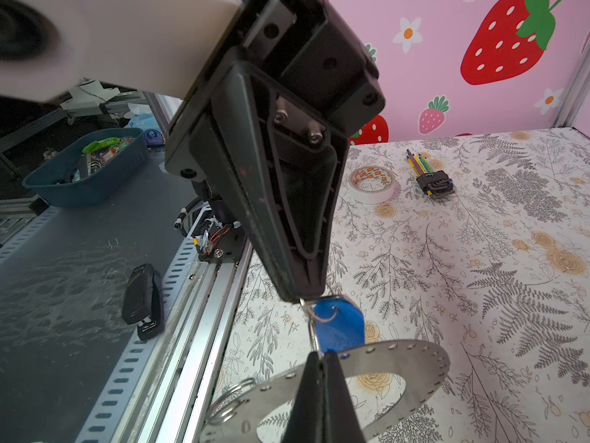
Looking at the picture, what's the actual width of the blue key located at (338, 322)? No need to be exact.
I'd put it at 22 mm.
what depth is the blue key located at (338, 322) at
No need to be exact.
109 mm from the camera.
